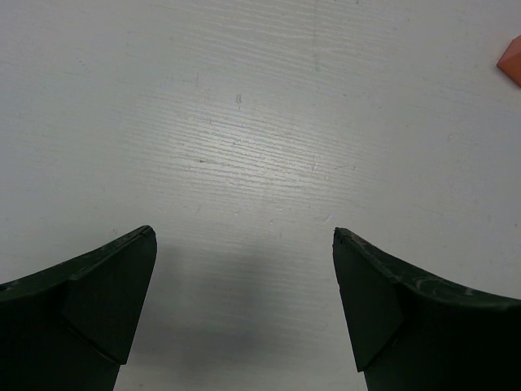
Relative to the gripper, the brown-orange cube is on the right.
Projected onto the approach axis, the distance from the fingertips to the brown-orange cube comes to 16.1 cm.
